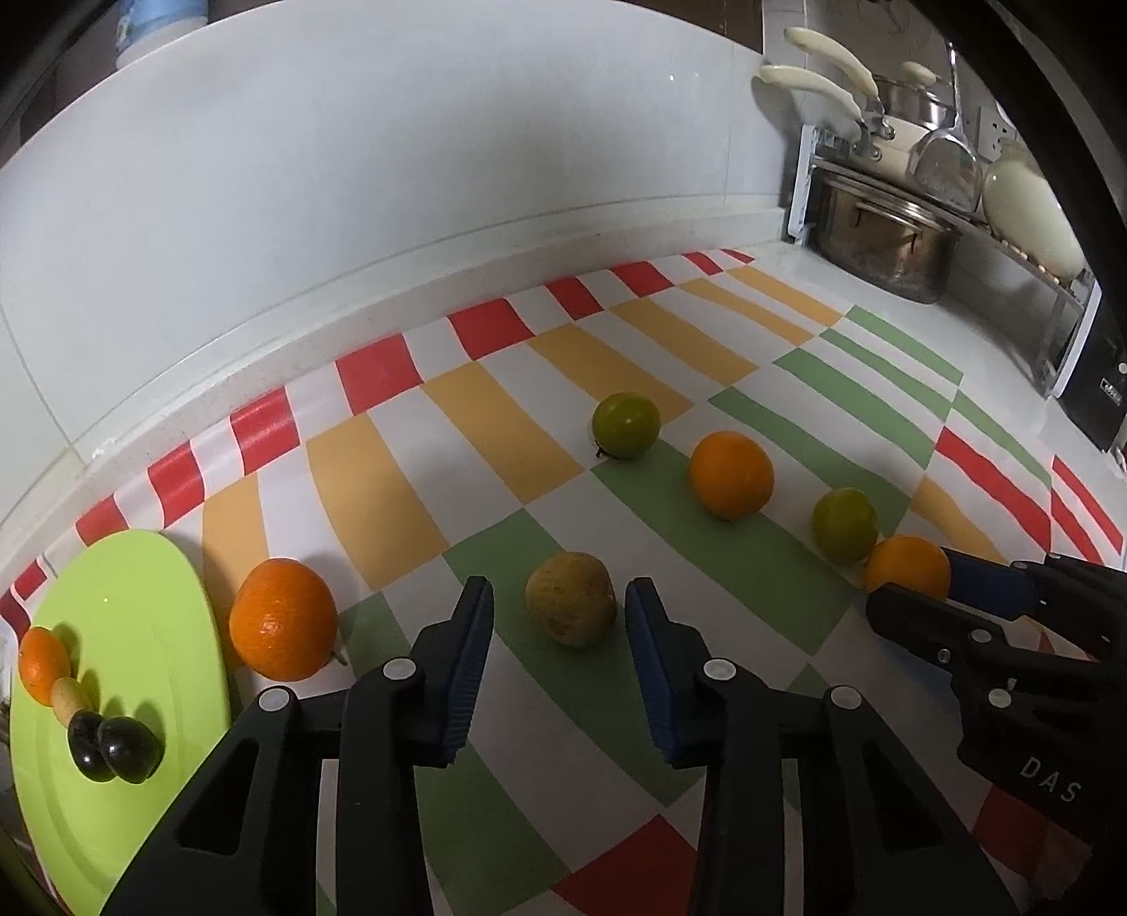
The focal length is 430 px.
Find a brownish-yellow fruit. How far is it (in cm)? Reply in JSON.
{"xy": [571, 599], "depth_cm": 11.7}
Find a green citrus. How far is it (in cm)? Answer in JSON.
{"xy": [625, 425], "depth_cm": 16.9}
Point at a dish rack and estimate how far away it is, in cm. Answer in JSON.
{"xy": [802, 186], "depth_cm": 36.6}
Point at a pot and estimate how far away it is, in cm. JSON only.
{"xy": [885, 240], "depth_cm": 31.7}
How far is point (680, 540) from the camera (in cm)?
15.4
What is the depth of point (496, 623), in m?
0.135
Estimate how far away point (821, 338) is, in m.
0.260
